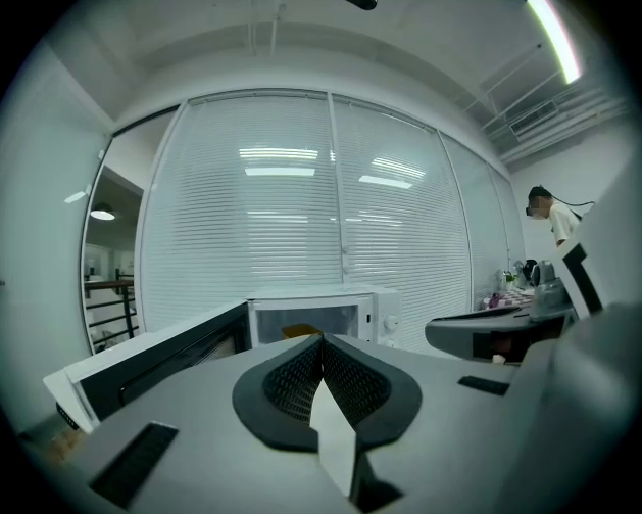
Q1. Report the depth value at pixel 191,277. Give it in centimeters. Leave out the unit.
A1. 62.0

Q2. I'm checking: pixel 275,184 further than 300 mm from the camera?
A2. Yep

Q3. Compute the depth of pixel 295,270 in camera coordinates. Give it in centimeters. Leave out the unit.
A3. 71.4

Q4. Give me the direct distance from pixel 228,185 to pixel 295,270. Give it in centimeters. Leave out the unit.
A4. 57.2

